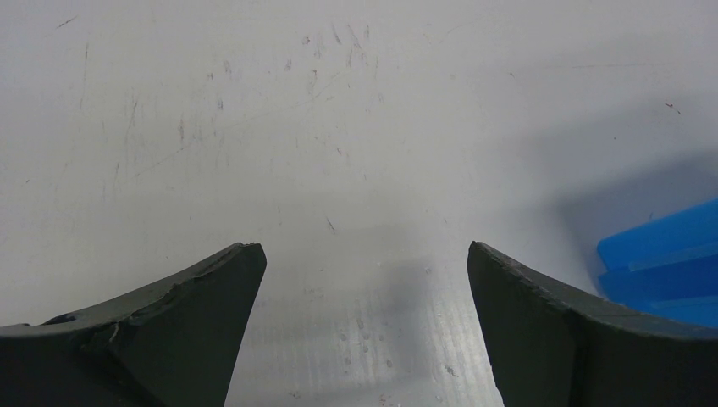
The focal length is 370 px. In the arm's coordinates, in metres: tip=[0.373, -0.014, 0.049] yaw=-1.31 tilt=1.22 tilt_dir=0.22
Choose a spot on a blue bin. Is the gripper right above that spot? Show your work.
Blue bin: pixel (659, 258)
Spot straight below the gripper: (351, 271)
Gap right in the image: about 0.135 m
Gap up in the image: about 0.001 m
Image right, in the arm's axes = (cos(yaw), sin(yaw)) = (cos(-1.31), sin(-1.31)) = (0.258, -0.966)
Image up, in the arm's axes = (-sin(yaw), cos(yaw)) = (0.966, 0.258)
Move = gap right * image right + gap up * image up = 0.135 * (0.258, -0.966) + 0.001 * (0.966, 0.258) = (0.036, -0.130) m
New position = tip + move = (0.373, -0.014) + (0.036, -0.130) = (0.409, -0.144) m
Length of the move = sqrt(0.036^2 + (-0.130)^2) = 0.135 m
Lined up (within 0.02 m)? 0.135 >= 0.02, so no
